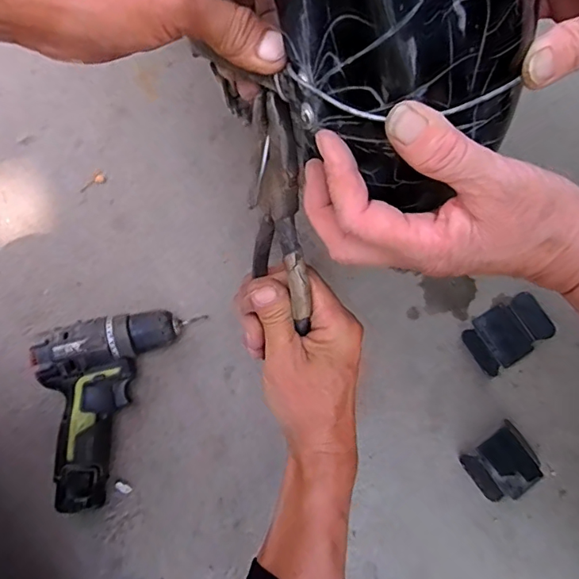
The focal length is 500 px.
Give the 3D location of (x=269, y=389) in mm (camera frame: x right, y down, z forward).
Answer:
(-14, 67, 332)

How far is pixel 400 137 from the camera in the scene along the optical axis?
210 mm

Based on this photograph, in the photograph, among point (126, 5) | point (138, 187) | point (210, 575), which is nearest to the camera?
point (126, 5)

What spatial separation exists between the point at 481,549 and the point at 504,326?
22.8 cm

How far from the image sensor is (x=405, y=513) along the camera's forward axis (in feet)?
1.69

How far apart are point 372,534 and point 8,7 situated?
1.712 ft

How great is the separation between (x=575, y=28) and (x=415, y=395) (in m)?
0.38

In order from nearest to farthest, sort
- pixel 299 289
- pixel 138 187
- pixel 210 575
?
pixel 299 289
pixel 210 575
pixel 138 187

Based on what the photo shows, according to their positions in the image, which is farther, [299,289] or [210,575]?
[210,575]

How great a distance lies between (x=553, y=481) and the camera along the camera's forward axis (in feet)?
1.68

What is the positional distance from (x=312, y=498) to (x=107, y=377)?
0.26 m

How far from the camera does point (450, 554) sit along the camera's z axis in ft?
1.65

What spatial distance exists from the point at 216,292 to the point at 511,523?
1.271 feet

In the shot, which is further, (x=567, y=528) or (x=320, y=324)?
(x=567, y=528)

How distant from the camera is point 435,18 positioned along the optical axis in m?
0.19

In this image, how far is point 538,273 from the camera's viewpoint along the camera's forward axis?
0.23m

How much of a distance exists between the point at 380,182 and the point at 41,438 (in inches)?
17.86

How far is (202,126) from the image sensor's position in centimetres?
57.4

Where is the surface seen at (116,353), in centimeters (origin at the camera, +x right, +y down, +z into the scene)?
(-17.3, 6.4, 49.6)

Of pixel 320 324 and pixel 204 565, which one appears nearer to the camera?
pixel 320 324

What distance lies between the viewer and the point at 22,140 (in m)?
0.57

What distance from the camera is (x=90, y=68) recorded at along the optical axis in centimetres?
58.6

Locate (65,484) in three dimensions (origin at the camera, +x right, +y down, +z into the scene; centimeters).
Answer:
(-21.1, 18.3, 46.6)
